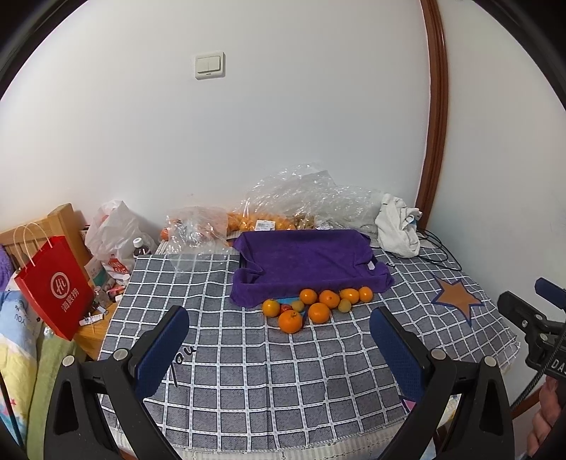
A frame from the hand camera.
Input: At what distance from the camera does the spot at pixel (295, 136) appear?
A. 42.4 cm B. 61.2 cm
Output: B.
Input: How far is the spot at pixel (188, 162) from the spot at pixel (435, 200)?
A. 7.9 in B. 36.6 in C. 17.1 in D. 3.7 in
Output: B.
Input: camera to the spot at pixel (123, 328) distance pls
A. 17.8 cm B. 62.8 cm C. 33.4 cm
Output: C.
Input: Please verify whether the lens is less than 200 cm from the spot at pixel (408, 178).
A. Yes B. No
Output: A.
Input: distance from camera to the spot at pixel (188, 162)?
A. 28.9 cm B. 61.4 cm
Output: B.
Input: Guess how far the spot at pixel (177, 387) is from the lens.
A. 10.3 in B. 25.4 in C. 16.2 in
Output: A.
